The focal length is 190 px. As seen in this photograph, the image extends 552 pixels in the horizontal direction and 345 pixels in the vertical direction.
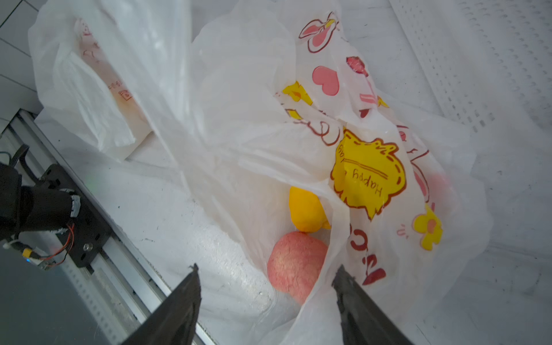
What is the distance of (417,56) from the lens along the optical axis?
0.896 feet

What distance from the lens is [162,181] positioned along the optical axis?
1.038 ft

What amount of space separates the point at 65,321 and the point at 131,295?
4.62 inches

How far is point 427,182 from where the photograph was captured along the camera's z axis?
17.7cm

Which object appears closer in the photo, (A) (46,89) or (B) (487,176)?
(B) (487,176)

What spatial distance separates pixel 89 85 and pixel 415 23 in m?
0.45

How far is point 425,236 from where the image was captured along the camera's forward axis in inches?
5.31

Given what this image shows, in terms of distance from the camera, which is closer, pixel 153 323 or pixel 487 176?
pixel 153 323

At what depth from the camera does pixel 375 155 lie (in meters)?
0.15

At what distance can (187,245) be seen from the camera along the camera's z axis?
28.0 cm

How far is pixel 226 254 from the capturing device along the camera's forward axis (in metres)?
0.26

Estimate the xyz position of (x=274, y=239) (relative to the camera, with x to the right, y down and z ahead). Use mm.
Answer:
(7, 71, 219)

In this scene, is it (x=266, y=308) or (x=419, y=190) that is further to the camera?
(x=266, y=308)

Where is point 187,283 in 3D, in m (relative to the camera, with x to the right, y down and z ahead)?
(-0.035, 0.045, 0.084)

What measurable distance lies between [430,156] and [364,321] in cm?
17.3

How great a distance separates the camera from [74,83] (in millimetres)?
235

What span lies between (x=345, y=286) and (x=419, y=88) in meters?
0.29
